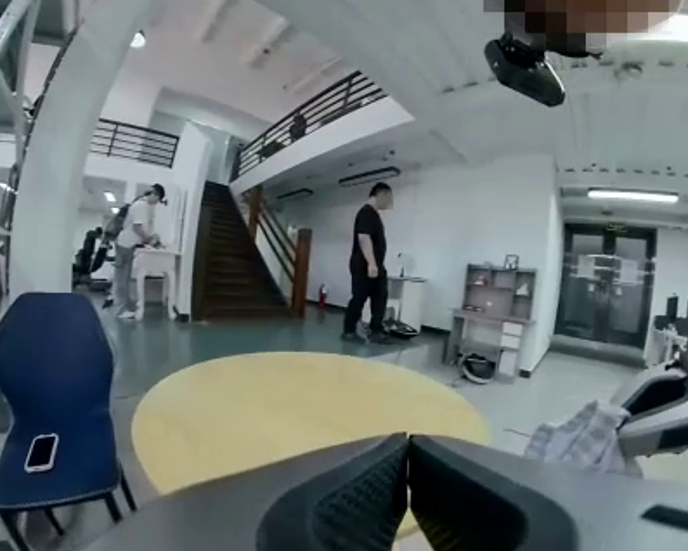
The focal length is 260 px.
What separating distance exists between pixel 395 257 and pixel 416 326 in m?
1.256

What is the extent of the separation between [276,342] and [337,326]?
1148 mm

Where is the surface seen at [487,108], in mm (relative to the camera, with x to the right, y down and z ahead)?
(1295, -1673, 2081)

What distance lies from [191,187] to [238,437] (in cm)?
333.2

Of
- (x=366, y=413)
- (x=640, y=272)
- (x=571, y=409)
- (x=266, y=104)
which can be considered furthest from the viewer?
(x=266, y=104)

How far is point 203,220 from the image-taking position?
298.5 cm

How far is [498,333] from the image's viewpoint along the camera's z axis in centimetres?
274.1

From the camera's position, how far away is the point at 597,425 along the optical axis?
4.27 inches

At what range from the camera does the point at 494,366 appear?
263.0 cm

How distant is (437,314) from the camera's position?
353.1 cm

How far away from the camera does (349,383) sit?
56.4 centimetres

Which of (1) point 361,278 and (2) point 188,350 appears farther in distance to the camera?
(1) point 361,278

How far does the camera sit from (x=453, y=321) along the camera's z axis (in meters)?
3.106

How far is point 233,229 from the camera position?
5.221 meters

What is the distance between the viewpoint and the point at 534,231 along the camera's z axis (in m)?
2.636

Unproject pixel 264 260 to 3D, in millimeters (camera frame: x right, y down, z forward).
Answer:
(-1466, -279, 4884)

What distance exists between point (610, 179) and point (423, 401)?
14.169 feet

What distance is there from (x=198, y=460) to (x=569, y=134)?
374.1 centimetres

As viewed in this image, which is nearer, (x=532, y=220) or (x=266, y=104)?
(x=532, y=220)

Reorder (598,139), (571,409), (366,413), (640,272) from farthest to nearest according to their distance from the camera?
(640,272) → (598,139) → (571,409) → (366,413)

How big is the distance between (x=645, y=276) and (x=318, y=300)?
665.3 centimetres

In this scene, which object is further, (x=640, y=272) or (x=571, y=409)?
(x=640, y=272)

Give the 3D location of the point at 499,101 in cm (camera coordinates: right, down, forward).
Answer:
(132.1, -164.8, 190.3)
